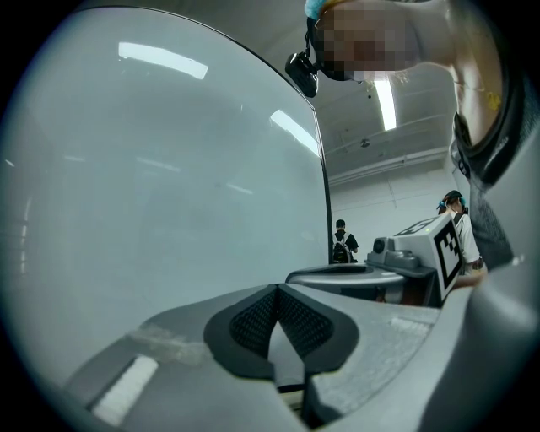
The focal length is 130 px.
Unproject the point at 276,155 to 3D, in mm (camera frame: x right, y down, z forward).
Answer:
(9, -101, 198)

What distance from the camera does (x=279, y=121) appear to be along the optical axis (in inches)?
8.45

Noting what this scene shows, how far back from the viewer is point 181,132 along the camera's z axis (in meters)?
0.104

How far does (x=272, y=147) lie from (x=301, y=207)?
0.116 meters

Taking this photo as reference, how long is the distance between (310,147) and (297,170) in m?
0.104

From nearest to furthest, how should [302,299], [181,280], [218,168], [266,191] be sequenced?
[302,299] → [181,280] → [218,168] → [266,191]

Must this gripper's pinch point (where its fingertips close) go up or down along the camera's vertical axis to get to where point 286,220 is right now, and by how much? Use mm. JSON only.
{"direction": "up", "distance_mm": 47}

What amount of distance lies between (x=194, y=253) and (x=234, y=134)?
0.151 metres

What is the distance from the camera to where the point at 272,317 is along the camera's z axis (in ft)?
0.275

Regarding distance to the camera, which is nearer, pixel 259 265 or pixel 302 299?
pixel 302 299

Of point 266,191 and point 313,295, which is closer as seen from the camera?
point 313,295

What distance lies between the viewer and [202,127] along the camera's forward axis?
0.119 metres

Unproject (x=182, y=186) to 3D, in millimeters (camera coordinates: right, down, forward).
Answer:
(-84, -30, 106)

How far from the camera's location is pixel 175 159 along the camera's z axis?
0.101m

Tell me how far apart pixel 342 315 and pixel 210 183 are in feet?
0.499

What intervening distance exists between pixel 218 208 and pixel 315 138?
32.4cm

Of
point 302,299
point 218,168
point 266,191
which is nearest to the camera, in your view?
point 302,299

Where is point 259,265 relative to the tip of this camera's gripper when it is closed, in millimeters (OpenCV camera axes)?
(-23, 10, 49)

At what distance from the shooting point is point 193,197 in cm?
11.2

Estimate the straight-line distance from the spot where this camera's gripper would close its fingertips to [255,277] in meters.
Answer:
0.056

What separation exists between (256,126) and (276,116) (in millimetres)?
76

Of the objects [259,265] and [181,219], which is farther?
[259,265]

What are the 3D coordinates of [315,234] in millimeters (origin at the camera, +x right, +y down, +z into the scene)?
(94, 36, 257)

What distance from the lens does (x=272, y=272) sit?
172 millimetres

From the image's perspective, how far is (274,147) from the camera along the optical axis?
19.7cm

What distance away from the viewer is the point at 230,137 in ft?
0.472

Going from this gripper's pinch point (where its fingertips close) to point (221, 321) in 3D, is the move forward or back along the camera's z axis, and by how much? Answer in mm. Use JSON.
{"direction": "back", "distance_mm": 60}
